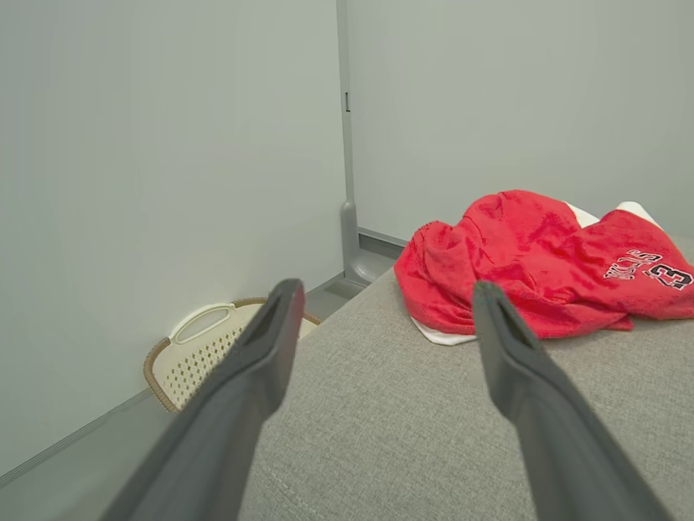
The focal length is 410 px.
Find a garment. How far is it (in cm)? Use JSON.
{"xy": [593, 274], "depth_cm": 35.7}
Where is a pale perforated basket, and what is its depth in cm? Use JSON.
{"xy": [183, 358], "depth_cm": 64.9}
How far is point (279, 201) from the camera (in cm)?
72.2
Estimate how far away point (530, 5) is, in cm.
71.9
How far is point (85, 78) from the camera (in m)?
0.445
